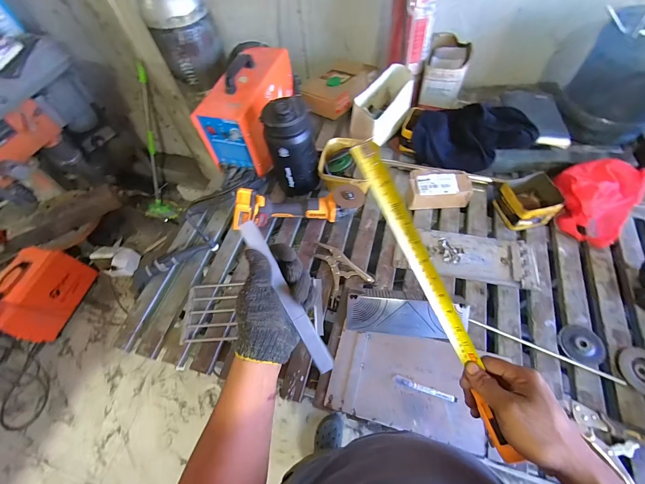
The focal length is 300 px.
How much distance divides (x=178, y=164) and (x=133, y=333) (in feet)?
5.163

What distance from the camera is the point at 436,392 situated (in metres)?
0.616

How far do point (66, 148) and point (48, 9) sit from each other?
67.1 cm

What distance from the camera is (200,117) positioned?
83.3cm

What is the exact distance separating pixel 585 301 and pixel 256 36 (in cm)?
143.1

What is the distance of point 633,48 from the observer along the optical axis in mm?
828

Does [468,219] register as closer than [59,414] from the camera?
Yes

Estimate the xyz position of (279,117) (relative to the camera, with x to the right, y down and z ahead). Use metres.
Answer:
(-0.105, -0.303, 0.724)

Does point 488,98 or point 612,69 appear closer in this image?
point 612,69

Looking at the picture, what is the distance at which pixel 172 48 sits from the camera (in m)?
0.948

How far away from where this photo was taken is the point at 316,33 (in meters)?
1.245

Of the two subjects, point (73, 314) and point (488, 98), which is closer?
point (488, 98)

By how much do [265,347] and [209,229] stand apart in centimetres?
63.6

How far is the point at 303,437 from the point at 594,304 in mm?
1207

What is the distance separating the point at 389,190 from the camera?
1.019 ft

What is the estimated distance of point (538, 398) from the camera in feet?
1.039

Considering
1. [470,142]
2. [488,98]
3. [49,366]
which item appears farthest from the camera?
[49,366]

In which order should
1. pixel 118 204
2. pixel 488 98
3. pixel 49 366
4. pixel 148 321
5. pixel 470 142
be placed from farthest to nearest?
1. pixel 49 366
2. pixel 118 204
3. pixel 488 98
4. pixel 470 142
5. pixel 148 321

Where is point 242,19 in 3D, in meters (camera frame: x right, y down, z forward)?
(-0.316, -0.881, 1.190)

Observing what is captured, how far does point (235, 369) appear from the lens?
37.0cm

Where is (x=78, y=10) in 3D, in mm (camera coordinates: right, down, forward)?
(-1086, -1031, 1351)

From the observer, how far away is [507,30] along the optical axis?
0.992 meters

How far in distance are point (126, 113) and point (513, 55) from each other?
201.5 cm
